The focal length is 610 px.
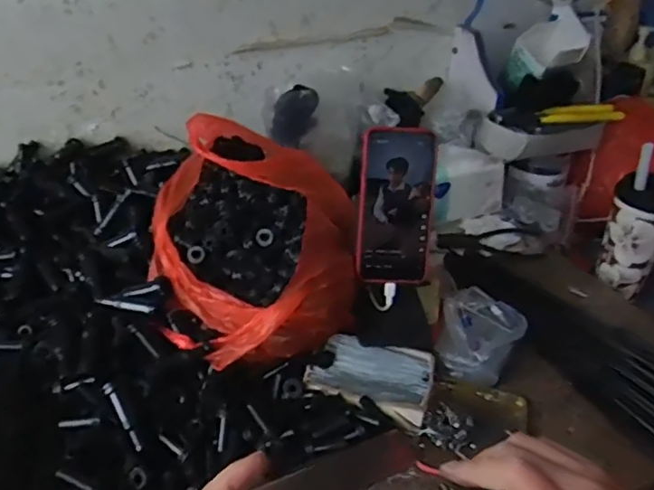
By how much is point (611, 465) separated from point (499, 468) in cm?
36.9

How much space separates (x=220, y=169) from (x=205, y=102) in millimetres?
230

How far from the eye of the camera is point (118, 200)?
2.435 feet

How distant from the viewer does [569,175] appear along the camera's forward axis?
0.986 m

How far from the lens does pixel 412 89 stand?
100.4 cm

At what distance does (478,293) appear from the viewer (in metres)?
0.736

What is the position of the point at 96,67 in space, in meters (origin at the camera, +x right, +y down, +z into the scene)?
(-0.302, -0.233, 0.802)

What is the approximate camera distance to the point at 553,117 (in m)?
0.967

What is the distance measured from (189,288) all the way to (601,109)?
71.7 cm

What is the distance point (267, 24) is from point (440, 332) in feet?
1.645

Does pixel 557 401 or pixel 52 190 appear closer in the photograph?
pixel 557 401

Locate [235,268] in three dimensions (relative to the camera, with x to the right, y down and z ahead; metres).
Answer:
(-0.096, 0.025, 0.643)

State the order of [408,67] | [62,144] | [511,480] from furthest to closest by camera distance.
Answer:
1. [408,67]
2. [62,144]
3. [511,480]

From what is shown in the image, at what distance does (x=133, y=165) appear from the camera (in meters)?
0.833

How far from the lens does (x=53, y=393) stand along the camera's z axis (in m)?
0.561

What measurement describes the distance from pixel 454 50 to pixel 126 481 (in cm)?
81.8

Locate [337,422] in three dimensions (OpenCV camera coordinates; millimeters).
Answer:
(11, 172, 591)

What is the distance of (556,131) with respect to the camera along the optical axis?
37.86 inches

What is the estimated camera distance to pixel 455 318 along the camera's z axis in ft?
2.342

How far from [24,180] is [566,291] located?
71.6 centimetres

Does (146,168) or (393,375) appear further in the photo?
(146,168)

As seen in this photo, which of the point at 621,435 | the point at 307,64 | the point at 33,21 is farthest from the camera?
the point at 307,64

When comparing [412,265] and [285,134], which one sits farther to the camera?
[285,134]
